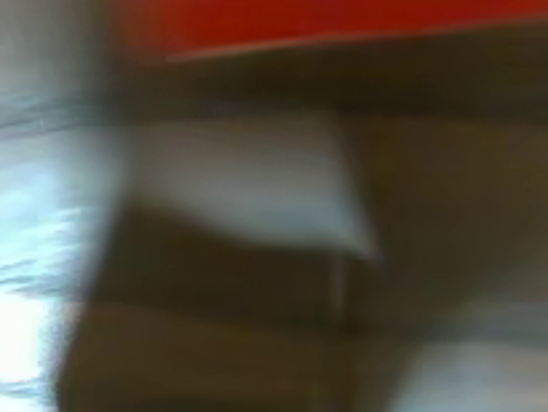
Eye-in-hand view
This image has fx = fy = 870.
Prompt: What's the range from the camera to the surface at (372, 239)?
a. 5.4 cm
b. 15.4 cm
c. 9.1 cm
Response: c

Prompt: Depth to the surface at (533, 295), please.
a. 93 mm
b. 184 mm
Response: a

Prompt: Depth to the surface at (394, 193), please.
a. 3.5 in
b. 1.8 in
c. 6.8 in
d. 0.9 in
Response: a

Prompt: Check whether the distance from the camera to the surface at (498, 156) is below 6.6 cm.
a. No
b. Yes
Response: a

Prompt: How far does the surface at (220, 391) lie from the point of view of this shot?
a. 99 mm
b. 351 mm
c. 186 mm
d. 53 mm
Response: a

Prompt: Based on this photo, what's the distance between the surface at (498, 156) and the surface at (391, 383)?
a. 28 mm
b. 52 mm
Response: a

